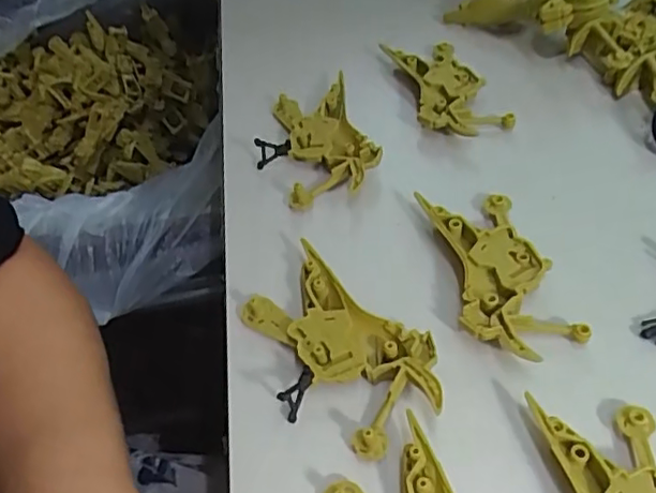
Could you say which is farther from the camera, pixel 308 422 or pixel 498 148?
pixel 498 148

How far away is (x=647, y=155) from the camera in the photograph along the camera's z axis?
1.163 feet

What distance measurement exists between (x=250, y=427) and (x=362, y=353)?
0.186 ft

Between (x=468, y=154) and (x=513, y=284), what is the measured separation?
0.352 ft

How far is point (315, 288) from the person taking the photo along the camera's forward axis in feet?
0.984

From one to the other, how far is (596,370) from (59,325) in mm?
242

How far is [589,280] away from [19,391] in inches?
10.13

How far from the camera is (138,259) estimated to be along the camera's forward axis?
496 mm

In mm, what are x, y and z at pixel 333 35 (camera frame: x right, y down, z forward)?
(7, -239, 734)

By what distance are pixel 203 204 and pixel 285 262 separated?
20.3cm

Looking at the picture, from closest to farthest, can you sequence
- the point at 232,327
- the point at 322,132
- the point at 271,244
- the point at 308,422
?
the point at 308,422 → the point at 232,327 → the point at 271,244 → the point at 322,132

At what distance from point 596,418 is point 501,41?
0.281 metres

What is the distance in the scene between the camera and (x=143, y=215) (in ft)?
1.641

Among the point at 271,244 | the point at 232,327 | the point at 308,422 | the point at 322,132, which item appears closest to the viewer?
the point at 308,422

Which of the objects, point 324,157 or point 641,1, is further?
point 641,1

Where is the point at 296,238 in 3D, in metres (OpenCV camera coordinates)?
(-0.017, -0.004, 0.340)

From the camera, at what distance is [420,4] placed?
0.541 metres

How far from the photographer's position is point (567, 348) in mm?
281

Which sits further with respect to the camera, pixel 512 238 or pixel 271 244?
pixel 271 244

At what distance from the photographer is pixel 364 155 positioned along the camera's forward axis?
35.4 cm

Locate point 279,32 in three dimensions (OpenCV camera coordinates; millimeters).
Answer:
(-60, -262, 792)

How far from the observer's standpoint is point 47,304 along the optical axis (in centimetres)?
30.8

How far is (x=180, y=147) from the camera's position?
28.53 inches
